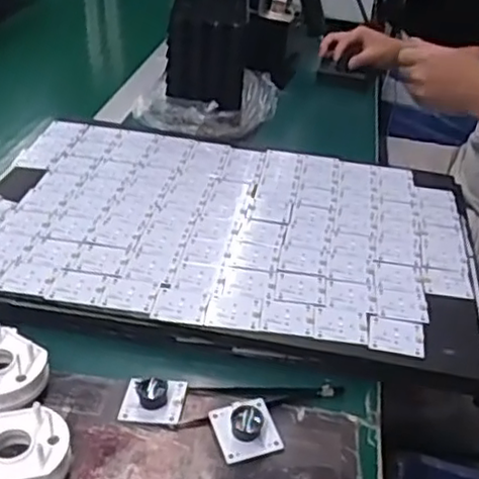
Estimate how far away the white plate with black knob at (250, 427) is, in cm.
48.7
